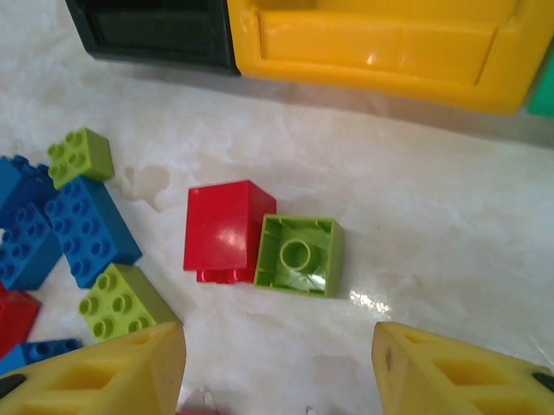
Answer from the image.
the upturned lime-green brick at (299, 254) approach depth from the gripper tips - 5 cm
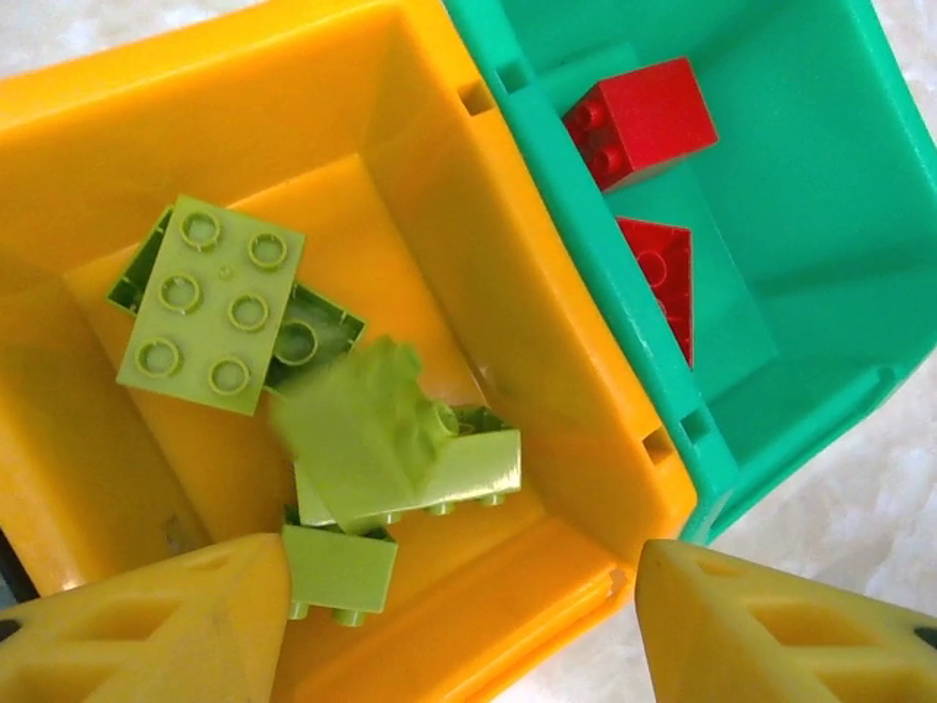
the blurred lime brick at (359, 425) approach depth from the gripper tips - 6 cm
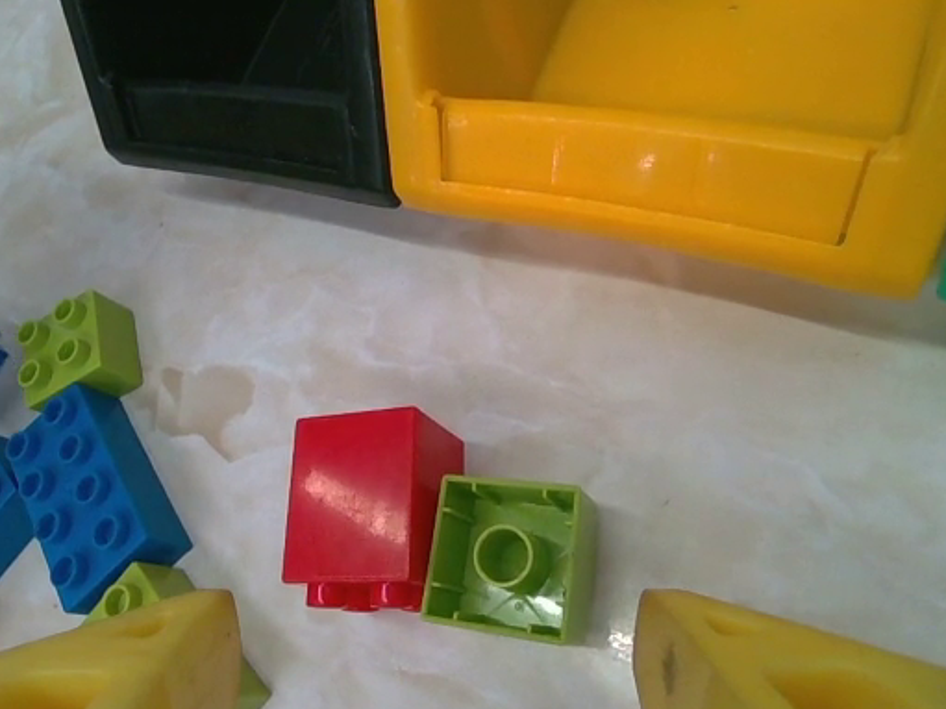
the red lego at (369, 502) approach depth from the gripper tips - 6 cm
